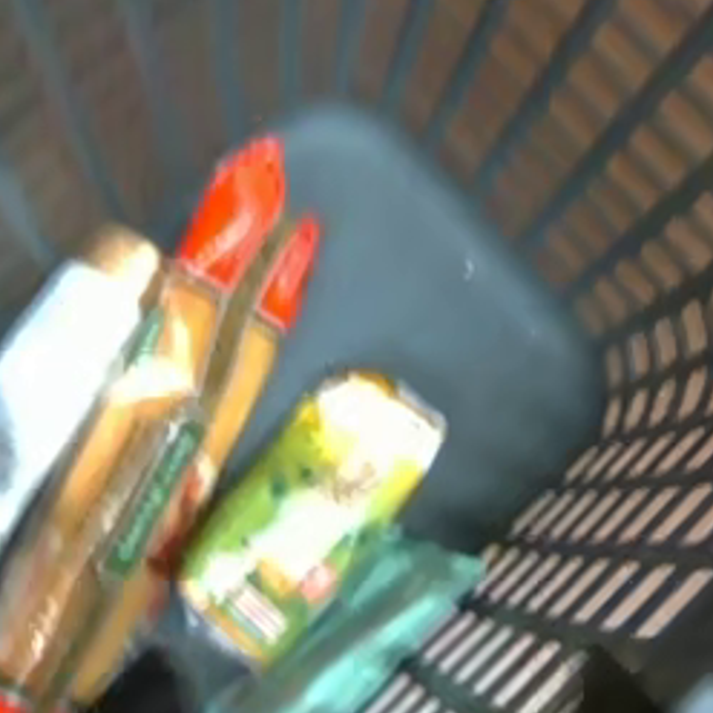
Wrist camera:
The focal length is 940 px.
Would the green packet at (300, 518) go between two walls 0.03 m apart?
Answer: No
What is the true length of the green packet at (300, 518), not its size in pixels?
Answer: 0.136 m
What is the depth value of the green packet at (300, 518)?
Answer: 0.407 m
